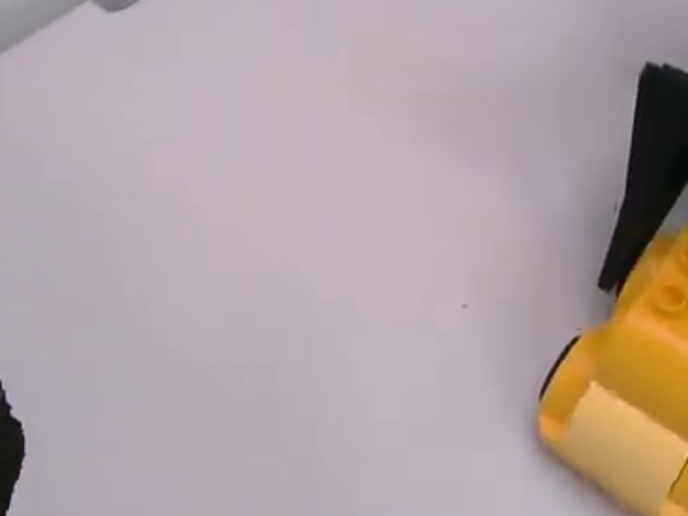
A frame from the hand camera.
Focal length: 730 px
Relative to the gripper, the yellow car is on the right.
